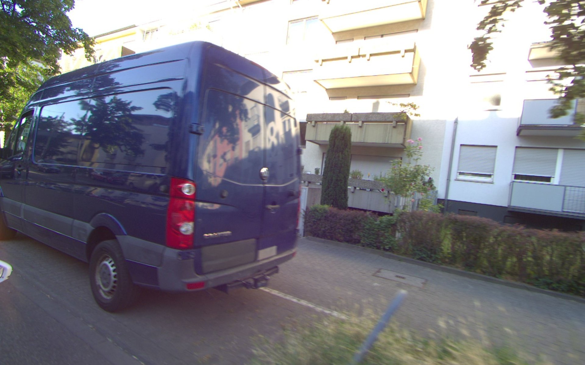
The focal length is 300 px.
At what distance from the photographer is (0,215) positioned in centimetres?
488

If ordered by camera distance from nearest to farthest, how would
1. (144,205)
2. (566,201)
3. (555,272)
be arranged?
(144,205) < (555,272) < (566,201)

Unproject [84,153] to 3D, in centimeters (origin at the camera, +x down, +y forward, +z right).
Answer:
(-40, 331, -231)

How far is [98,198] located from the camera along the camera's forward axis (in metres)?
3.06

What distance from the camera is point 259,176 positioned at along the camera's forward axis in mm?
3058

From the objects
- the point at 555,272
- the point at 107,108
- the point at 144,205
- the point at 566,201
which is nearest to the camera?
the point at 144,205

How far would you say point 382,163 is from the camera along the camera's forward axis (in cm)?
1401

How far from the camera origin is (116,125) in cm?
302

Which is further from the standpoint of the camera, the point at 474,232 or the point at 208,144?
the point at 474,232

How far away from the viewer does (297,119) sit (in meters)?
3.78

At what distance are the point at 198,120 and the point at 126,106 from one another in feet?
3.37

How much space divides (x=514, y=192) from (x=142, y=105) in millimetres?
12002

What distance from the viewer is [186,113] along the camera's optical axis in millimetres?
2478

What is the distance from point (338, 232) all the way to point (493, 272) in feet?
10.0

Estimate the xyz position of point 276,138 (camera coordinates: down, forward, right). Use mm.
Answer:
(-560, 3321, -194)

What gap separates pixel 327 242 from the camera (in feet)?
23.5

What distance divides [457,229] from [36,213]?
21.9 feet

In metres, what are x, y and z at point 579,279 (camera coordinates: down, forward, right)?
(1.39, 4.87, 4.63)

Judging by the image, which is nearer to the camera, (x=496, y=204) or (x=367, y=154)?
(x=496, y=204)

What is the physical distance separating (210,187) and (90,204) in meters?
1.52

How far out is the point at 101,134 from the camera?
313cm

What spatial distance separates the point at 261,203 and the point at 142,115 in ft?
4.46

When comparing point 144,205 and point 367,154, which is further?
point 367,154
